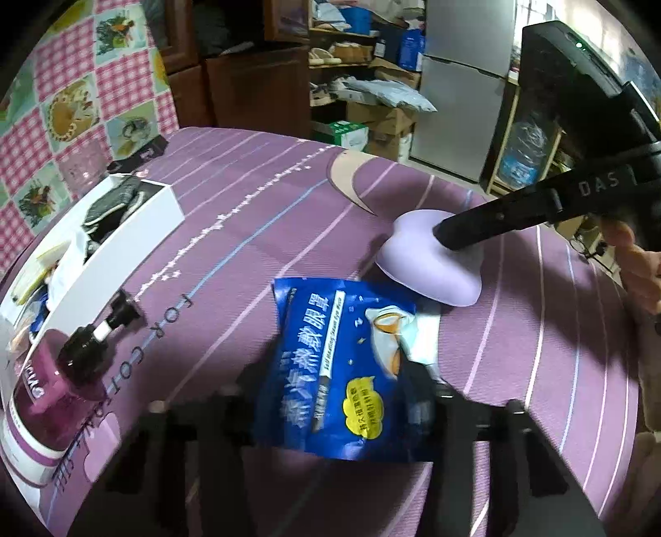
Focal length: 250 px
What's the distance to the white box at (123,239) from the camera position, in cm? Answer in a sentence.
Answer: Looking through the camera, the white box at (123,239) is about 14.1 cm away.
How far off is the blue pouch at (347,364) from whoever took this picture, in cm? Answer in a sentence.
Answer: Relative to the camera, the blue pouch at (347,364) sits at a depth of 10.5 cm.
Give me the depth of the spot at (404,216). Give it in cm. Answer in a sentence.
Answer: Looking through the camera, the spot at (404,216) is about 15.2 cm away.
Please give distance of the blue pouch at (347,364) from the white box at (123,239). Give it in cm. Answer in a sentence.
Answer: The 3D distance between the blue pouch at (347,364) and the white box at (123,239) comes to 18.3 cm.
